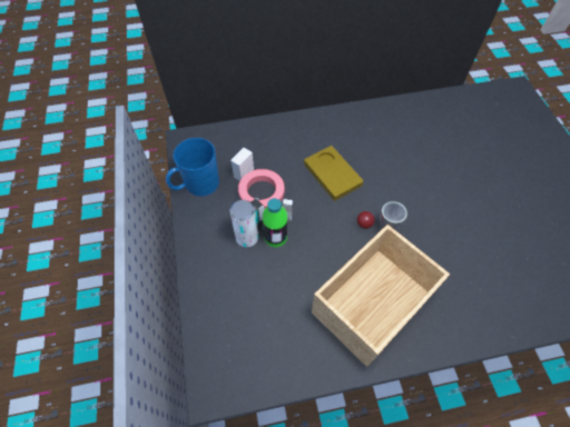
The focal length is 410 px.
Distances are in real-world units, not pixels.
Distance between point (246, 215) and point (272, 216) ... 5.5 centimetres
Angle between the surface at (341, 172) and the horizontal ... 0 deg
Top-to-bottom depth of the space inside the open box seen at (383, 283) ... 10.8 centimetres
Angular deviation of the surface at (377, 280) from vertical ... 90 deg
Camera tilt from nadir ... 31 deg
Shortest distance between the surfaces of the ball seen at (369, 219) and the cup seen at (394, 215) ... 1.2 centimetres
